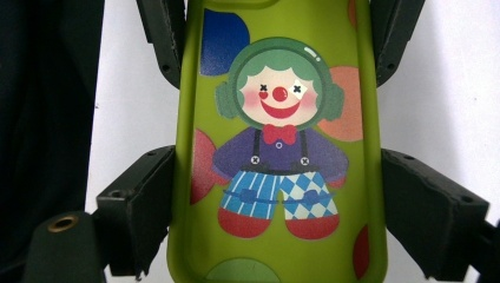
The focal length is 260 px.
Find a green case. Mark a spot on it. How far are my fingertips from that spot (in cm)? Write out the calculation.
Where the fingertips would meet: at (270, 156), depth ~ 11.2 cm
Green case: at (278, 208), depth ~ 7.9 cm
Forward = object depth - fingertip depth = 7.9 - 11.2 = -3.3 cm
Right of the fingertips ~ 0.0 cm
Down from the fingertips ~ 1.4 cm
Straight-line distance = sqrt(forward**2 + right**2 + down**2) = sqrt((-3.3)**2 + 0.0**2 + 1.4**2) = 3.6 cm
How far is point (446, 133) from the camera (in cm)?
16.8
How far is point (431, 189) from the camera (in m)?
0.062
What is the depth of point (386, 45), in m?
0.093
